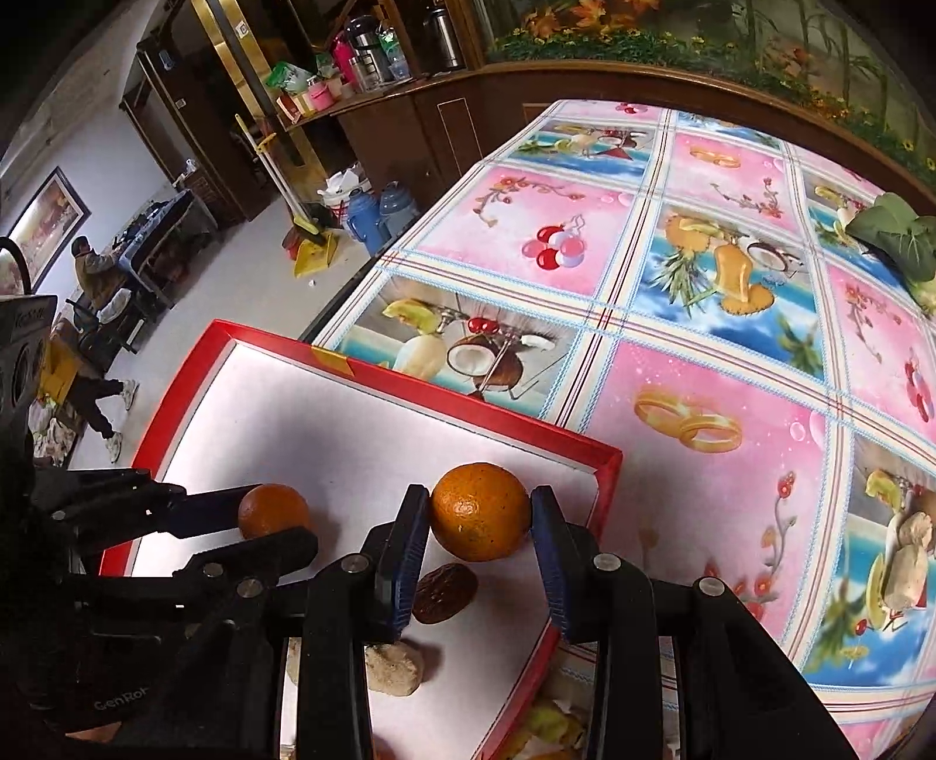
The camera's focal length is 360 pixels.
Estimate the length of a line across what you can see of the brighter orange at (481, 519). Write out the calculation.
Physical span ≈ 3.4 cm
Edge pixels: (481, 462), (481, 562)
Apparent span = 562 − 462 = 100 px
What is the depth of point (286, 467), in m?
0.16
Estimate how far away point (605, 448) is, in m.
0.12
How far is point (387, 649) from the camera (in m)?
0.11
